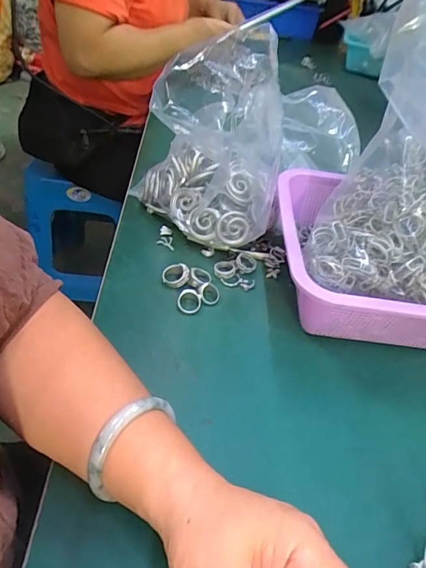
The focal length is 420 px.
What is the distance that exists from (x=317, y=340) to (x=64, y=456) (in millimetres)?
253

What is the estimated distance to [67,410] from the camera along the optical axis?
0.268m

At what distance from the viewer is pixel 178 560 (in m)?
0.205

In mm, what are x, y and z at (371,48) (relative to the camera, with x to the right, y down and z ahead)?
(380, -564, 1013)

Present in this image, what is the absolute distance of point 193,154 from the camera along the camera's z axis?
50.0 cm

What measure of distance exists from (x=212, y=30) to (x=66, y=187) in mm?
516

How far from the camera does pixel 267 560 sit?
199mm

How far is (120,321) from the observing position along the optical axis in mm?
397

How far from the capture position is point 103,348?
1.012ft

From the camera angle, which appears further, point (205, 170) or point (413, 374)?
point (205, 170)

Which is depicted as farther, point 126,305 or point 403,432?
point 126,305

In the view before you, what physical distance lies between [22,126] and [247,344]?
75.7 centimetres

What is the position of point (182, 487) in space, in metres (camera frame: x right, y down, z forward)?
(-0.017, 0.109, 0.227)

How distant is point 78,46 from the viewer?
678 mm

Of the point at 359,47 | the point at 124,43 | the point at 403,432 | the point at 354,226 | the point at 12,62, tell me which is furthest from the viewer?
the point at 12,62

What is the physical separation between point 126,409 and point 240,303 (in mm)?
205

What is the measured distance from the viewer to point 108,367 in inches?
11.50

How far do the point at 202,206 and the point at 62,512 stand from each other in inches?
12.88

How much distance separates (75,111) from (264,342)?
0.645 meters

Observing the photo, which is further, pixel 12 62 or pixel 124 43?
pixel 12 62

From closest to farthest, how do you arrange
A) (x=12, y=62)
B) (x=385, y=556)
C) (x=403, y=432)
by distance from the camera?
1. (x=385, y=556)
2. (x=403, y=432)
3. (x=12, y=62)

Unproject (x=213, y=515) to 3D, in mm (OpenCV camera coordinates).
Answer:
(0, 116, 211)

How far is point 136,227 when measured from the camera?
51.1 cm
